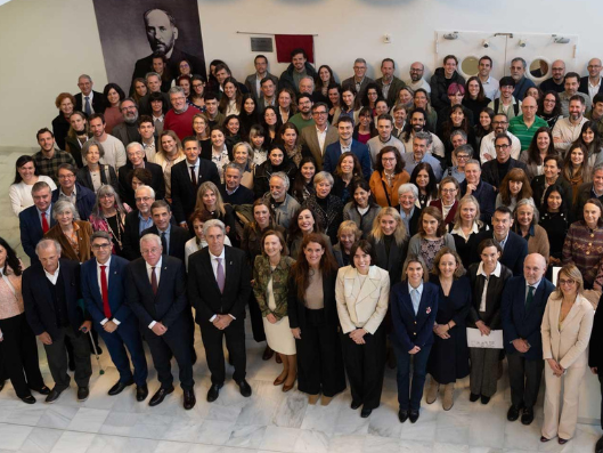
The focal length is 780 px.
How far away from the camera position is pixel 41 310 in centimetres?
685

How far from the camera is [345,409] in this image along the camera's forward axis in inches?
276

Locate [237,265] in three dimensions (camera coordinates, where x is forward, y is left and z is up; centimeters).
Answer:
(675, 55, -34)

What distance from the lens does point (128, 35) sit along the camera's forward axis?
12211mm

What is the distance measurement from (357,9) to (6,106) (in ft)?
20.4

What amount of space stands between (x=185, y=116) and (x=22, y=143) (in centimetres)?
508

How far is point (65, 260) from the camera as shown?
22.6 feet

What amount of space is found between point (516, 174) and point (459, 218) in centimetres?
79

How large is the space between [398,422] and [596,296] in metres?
2.01

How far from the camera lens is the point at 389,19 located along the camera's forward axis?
1125cm

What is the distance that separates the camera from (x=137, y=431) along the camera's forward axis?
6962 millimetres

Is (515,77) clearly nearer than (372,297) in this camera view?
No

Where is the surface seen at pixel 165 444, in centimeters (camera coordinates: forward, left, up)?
(679, 118, -190)

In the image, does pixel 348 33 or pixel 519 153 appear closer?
pixel 519 153

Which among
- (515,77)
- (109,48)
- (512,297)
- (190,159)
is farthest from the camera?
(109,48)

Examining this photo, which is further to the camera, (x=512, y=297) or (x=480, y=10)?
(x=480, y=10)

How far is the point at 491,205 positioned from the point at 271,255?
92.9 inches

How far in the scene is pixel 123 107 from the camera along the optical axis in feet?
30.8

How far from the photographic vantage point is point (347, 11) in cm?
1135

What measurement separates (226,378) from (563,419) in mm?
3125

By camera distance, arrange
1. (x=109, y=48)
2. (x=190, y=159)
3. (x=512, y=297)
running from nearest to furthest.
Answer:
(x=512, y=297) → (x=190, y=159) → (x=109, y=48)

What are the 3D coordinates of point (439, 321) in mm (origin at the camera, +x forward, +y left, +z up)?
(6487, -1157, -794)

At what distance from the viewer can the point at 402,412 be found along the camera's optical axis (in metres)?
6.83
